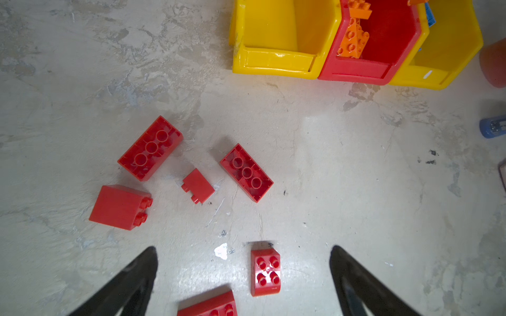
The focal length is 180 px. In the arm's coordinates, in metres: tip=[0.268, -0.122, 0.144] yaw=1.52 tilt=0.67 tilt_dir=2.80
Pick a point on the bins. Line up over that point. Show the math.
Bins: at (276, 65)
Where the gripper would land: (218, 215)
Gap right in the picture: about 0.066 m
Gap up in the picture: about 0.174 m
Picture right, in the arm's axes = (cos(yaw), sin(yaw)) = (cos(1.52), sin(1.52)) = (0.051, 0.999)
Picture up, in the arm's axes = (-sin(yaw), cos(yaw)) = (-0.999, 0.051)
Move = gap right * picture right + gap up * picture up = 0.066 * (0.051, 0.999) + 0.174 * (-0.999, 0.051) = (-0.170, 0.075) m
Target = tip + move = (0.268, -0.122) + (-0.170, 0.075) = (0.098, -0.047) m
Distance to move = sqrt((-0.170)^2 + 0.075^2) = 0.186 m
Lined up already (within 0.02 m)? 0.186 >= 0.02, so no
